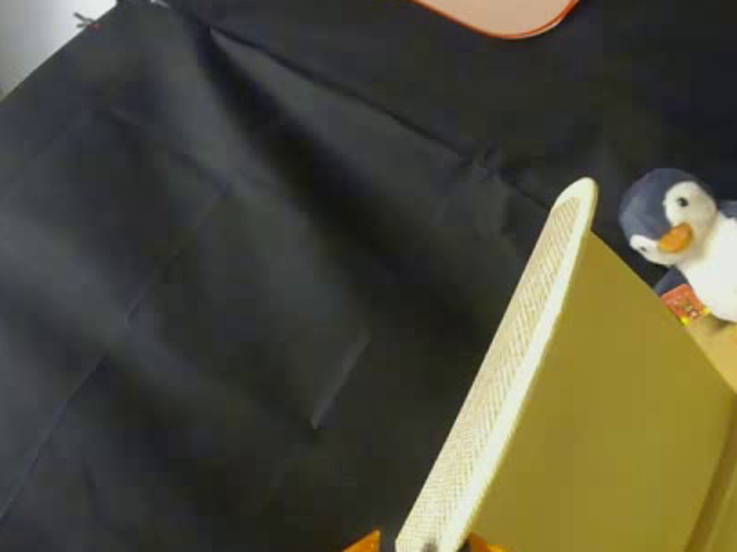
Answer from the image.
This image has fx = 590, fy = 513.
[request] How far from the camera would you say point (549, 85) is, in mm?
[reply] 816mm.
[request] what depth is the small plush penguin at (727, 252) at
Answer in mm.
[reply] 515mm.
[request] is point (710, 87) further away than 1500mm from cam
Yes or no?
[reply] No.
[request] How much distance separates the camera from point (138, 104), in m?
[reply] 1.032m.
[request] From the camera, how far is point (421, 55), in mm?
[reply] 909mm.
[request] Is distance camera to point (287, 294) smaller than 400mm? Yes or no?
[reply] No.
